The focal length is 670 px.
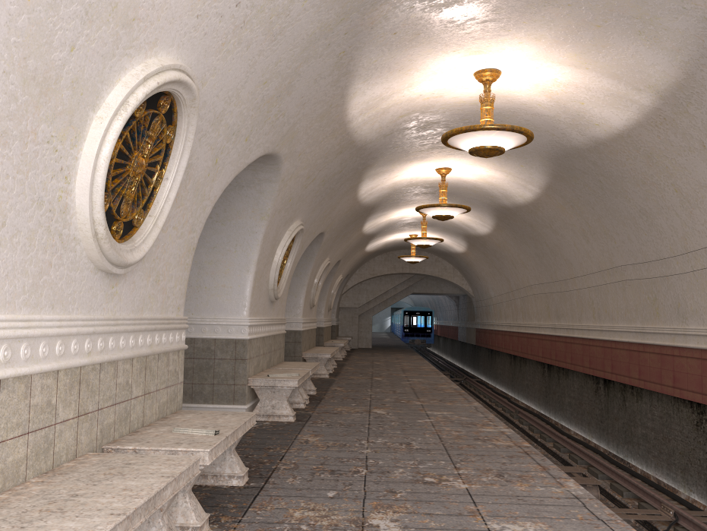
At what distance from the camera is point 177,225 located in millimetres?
4832

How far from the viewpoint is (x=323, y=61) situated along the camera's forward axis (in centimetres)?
567

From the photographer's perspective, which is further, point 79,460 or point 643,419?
point 643,419

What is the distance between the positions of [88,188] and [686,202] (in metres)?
7.04

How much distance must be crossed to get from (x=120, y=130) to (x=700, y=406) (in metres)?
8.10

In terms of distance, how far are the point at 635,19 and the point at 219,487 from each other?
512 cm

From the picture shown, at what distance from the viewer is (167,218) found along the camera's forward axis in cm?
459

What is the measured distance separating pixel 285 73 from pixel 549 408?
42.2ft

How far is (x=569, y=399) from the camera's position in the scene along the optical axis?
567 inches

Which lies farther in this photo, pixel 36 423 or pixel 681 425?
pixel 681 425

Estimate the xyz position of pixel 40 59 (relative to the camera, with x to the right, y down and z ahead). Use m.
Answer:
(-1.22, -0.80, 2.63)

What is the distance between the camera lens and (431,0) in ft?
18.3

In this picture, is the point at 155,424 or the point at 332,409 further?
the point at 332,409

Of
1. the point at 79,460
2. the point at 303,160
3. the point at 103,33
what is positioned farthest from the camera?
the point at 303,160

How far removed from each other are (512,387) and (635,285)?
10.5 meters

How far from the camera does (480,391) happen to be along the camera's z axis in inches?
830

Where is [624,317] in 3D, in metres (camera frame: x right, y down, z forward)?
(4.41, 0.84, 10.97)

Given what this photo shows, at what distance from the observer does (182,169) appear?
429 cm

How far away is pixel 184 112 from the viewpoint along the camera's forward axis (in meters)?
4.00

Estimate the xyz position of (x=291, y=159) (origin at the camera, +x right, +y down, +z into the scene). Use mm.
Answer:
(-662, -1144, 7243)

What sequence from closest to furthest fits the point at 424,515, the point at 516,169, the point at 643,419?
the point at 424,515, the point at 643,419, the point at 516,169

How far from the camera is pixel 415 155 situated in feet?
36.2

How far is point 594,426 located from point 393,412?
5514 mm
